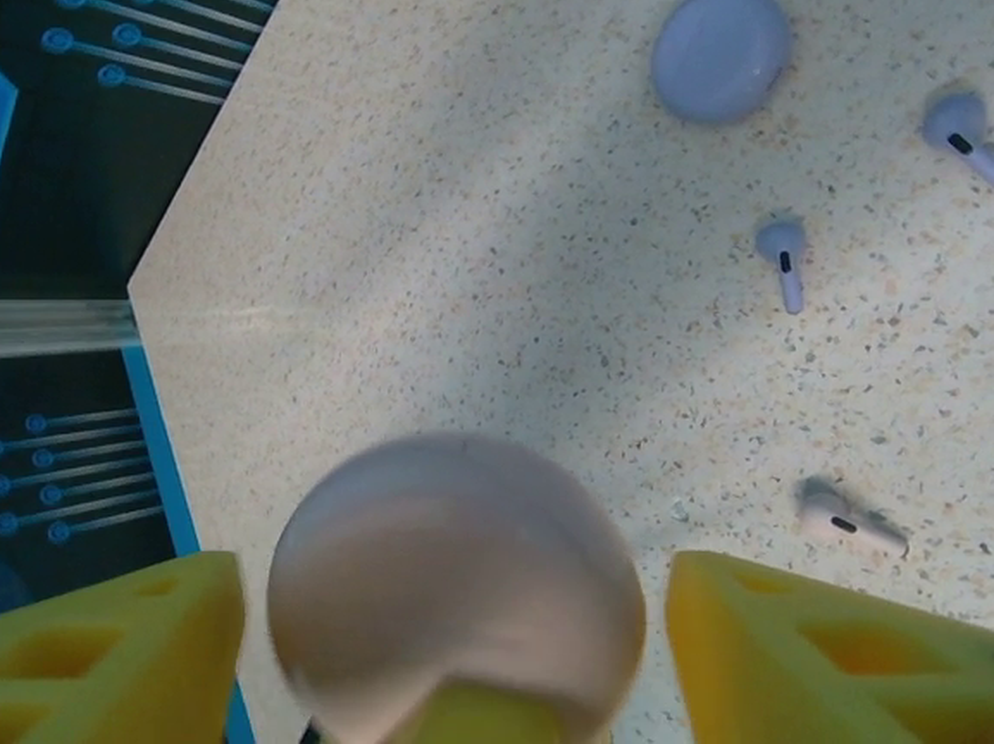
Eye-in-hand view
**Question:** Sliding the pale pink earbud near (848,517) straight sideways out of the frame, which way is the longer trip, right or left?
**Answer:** left

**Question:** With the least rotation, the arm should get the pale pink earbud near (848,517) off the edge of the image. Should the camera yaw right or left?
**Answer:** left

